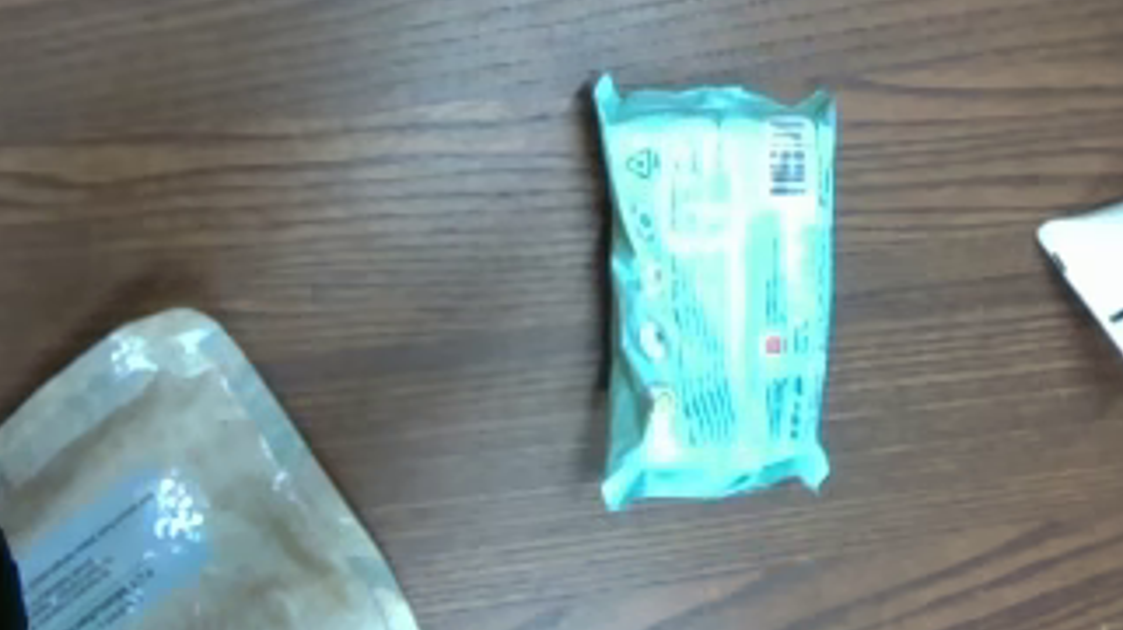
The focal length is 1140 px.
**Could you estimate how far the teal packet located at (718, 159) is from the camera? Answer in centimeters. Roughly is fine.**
35cm, roughly.

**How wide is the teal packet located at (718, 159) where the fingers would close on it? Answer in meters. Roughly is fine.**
I'd say 0.07m.

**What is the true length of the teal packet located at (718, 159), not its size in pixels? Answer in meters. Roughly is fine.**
0.13m end to end.

